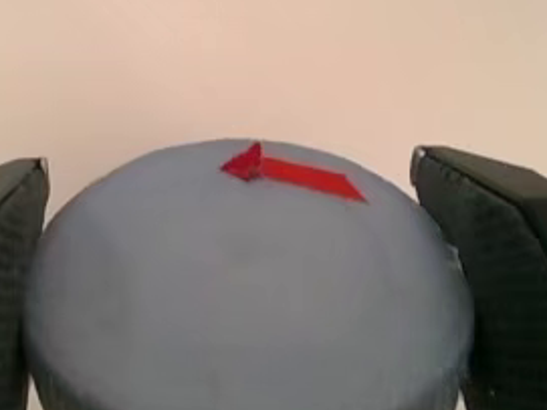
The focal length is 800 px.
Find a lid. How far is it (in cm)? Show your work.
Location: (243, 324)
Opposite edges: (25, 329), (473, 329)
Size in the image = 473 - 25 = 448 px
True size: about 4.4 cm
Distance from the camera = focal length * true size / size in the image = 800 * 4.4 / 448 = 7.9 cm
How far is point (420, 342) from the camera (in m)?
0.073
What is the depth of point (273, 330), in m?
0.074
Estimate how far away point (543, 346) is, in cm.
6.8
